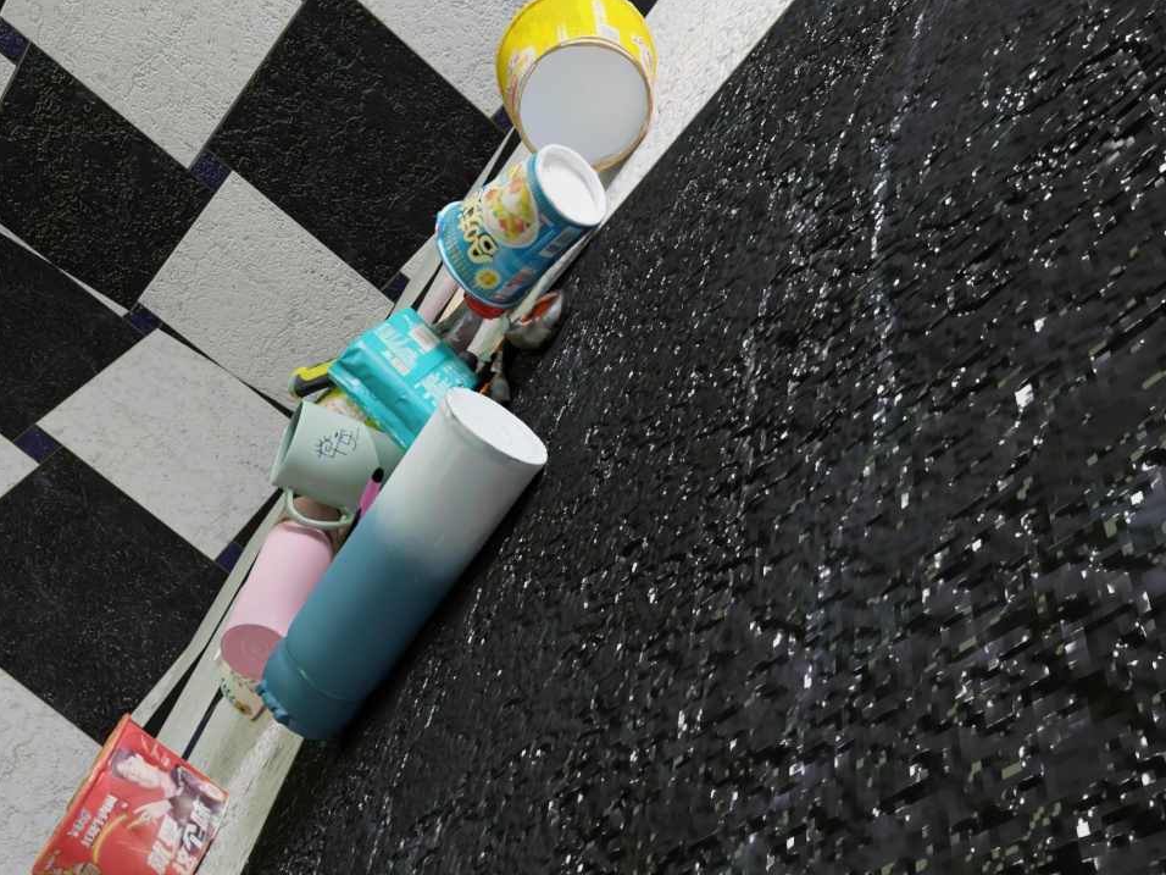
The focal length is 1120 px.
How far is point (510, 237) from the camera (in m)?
0.82
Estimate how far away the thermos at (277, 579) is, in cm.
101.0
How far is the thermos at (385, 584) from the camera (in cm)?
61.9
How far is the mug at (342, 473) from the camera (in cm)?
103.2
